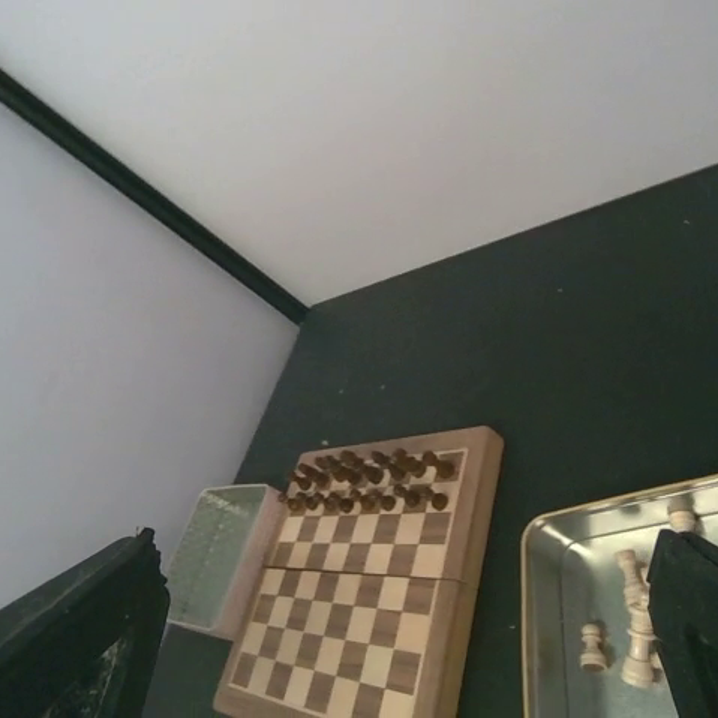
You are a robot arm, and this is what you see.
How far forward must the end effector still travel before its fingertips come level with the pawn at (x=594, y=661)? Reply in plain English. The pawn at (x=594, y=661) lies ahead of the gripper tips, along the gripper axis, by 18.3 centimetres.
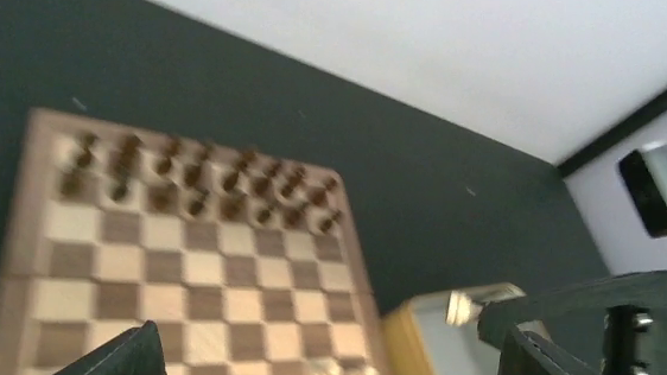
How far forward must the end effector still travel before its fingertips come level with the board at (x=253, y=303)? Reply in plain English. The board at (x=253, y=303) lies ahead of the gripper tips, along the gripper axis, by 22.0 centimetres.
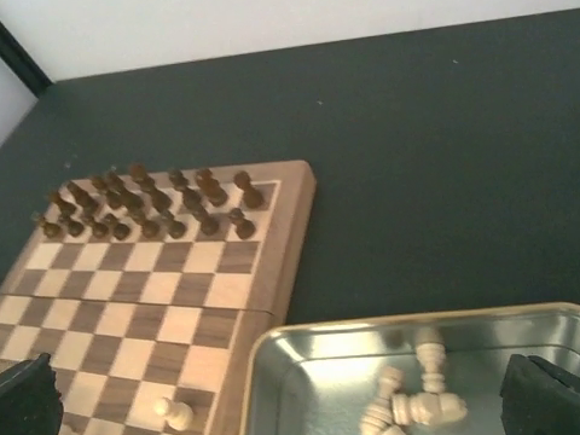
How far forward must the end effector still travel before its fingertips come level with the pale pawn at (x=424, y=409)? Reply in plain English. The pale pawn at (x=424, y=409) lies ahead of the gripper tips, along the gripper axis, by 11.5 centimetres.
